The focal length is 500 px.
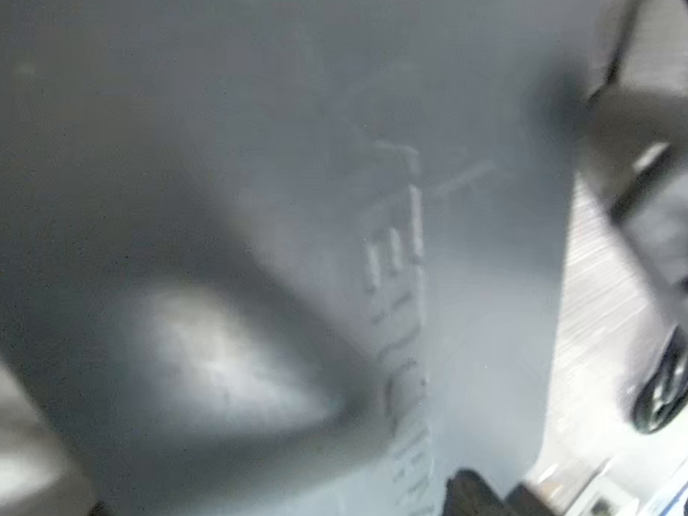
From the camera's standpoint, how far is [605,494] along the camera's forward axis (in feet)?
1.130

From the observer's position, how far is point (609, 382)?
0.938 feet

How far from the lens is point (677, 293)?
0.280ft

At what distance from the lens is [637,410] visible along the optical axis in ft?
1.122

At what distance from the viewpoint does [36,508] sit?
3.33 inches
